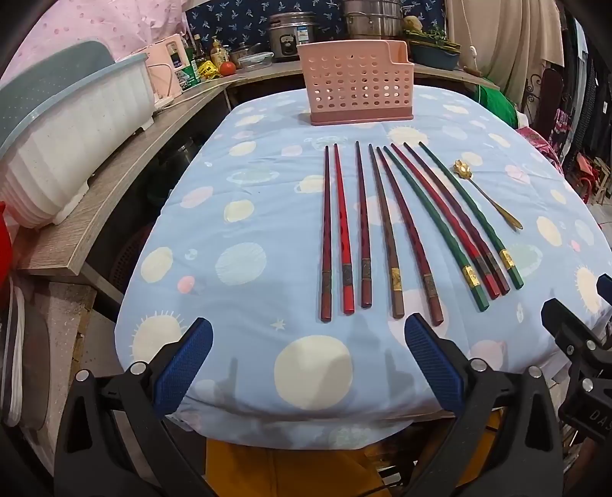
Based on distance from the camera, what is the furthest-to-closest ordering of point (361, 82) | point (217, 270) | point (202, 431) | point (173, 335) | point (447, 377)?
point (361, 82) → point (217, 270) → point (173, 335) → point (202, 431) → point (447, 377)

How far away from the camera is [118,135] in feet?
0.965

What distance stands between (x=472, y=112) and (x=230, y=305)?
591mm

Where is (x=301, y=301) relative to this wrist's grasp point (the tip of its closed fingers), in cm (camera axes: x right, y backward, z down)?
(-0.3, -4.2, 0.5)

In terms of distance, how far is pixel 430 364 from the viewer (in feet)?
0.266

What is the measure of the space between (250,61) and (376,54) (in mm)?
759

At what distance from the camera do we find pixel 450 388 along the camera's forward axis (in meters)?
0.062

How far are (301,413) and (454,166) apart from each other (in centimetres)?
30.1

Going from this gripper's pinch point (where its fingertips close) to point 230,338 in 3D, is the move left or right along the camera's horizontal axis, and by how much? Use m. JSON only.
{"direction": "left", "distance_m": 0.057}

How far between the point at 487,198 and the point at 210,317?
308 mm

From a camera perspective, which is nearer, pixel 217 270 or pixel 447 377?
pixel 447 377

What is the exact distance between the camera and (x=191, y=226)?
244 millimetres

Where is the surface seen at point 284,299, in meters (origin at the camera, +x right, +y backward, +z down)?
(-0.017, -0.176, 0.039)

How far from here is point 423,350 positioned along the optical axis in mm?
90

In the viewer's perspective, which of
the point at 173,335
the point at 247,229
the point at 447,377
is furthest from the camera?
the point at 247,229

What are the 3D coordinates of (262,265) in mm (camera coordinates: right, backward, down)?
(-38, -199, 15)

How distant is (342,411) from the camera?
0.399 feet

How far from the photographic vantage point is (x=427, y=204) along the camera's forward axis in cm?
21.0

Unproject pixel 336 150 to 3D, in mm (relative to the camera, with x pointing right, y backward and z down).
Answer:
(39, -293, -129)

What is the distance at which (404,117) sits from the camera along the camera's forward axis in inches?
13.45

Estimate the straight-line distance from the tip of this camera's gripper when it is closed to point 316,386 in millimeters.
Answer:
55

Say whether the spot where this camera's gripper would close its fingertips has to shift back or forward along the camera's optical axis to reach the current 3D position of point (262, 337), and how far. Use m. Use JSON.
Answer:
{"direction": "forward", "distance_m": 0.028}

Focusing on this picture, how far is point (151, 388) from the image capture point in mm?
57

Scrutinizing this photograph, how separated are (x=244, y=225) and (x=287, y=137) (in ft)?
0.634

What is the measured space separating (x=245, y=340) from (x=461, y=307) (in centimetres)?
16.4

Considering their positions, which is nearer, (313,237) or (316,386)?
(316,386)

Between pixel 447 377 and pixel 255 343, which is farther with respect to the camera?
pixel 255 343
